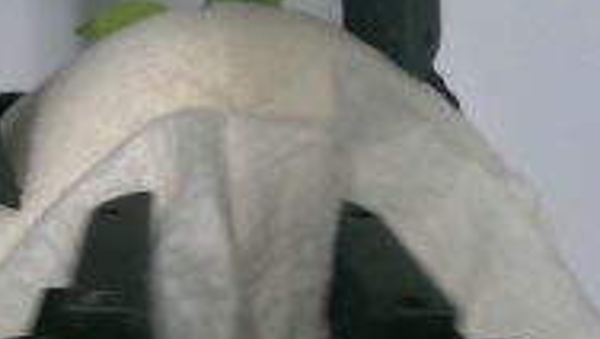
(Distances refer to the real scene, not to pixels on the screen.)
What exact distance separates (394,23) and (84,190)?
0.08 meters

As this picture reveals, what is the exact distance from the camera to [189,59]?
0.349ft

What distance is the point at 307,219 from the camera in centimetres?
9.4

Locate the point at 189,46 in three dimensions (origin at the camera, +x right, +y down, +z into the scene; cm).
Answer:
(-1.7, -1.9, 10.8)

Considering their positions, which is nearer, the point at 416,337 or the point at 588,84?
the point at 416,337

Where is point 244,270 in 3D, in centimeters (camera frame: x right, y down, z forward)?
(-0.7, 1.3, 9.0)

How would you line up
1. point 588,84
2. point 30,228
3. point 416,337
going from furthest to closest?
point 588,84 > point 30,228 > point 416,337

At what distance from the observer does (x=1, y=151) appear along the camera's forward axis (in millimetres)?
103

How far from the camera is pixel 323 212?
0.10 metres

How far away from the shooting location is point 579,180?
0.27m

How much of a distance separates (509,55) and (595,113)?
3.7 cm

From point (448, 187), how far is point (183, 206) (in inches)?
1.63

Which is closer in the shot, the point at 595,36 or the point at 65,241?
the point at 65,241

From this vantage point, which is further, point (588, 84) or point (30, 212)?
point (588, 84)

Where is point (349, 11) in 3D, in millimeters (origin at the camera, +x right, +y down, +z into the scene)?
(10, -35, 162)

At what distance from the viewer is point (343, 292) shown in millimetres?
86

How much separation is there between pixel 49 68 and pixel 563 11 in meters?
0.20

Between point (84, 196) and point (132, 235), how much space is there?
0.01 meters

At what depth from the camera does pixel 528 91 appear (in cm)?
27.7

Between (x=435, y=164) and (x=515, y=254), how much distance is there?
0.02 m

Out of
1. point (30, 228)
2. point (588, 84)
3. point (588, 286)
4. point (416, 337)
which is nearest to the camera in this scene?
point (416, 337)

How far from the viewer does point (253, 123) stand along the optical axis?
0.312 feet

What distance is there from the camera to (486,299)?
4.26 inches
